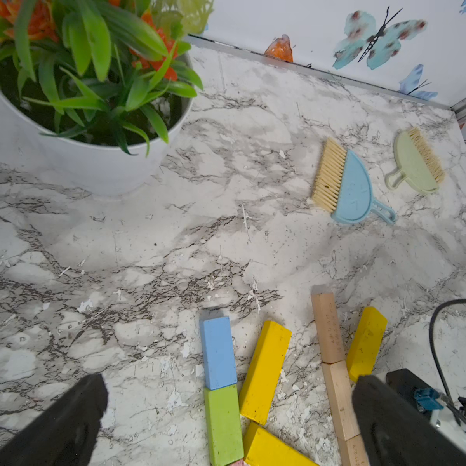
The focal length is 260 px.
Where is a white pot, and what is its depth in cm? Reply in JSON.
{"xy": [101, 169], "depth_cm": 18.3}
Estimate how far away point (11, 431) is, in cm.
19.8
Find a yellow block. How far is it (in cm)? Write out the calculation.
Position in the image: (261, 381)
Endpoints: (249, 367), (279, 376)
Span in the image = √((279 − 249)² + (376 − 367)²) = 31 px
Actual span ≈ 3.3 cm
Depth = focal length × actual span ÷ span in the image = 260 × 3.3 ÷ 31 = 27.7 cm
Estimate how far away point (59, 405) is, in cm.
7.7
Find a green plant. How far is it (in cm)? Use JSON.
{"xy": [106, 99], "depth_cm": 13.6}
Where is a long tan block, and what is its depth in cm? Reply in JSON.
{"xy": [323, 301], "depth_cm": 32.0}
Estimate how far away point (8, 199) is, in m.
0.232
